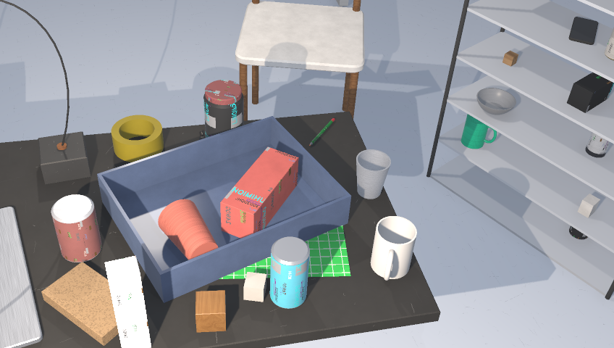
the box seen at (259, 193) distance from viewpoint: 1.35m.
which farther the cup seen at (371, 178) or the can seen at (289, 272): The cup.
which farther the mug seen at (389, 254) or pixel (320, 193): Pixel (320, 193).
